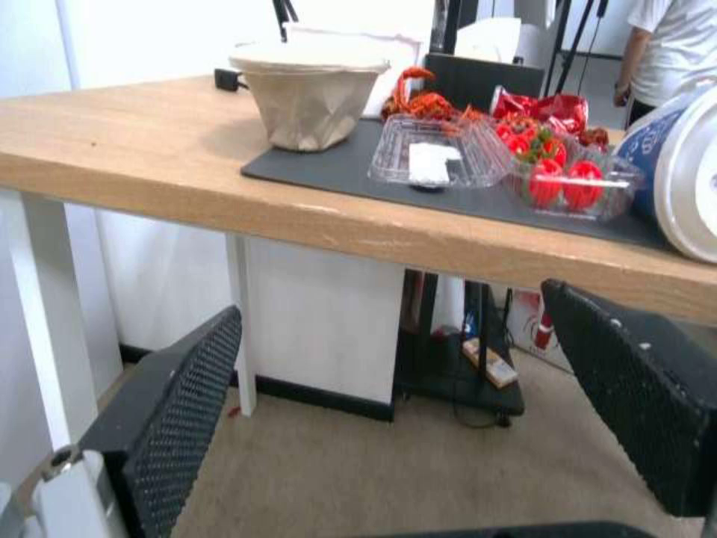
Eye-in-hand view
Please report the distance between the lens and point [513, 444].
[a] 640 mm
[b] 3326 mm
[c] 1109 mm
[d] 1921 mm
c
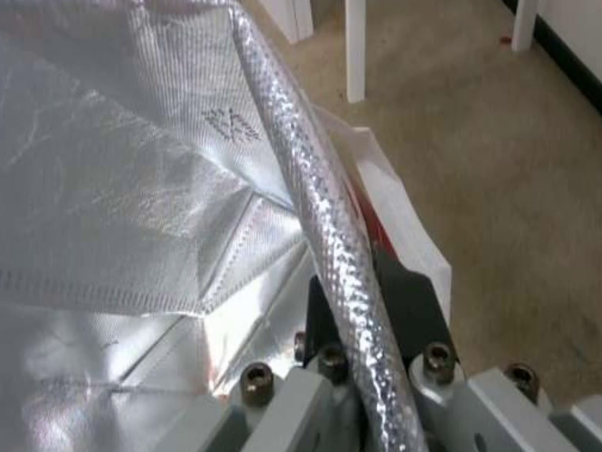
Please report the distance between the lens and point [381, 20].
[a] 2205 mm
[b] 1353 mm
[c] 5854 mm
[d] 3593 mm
b
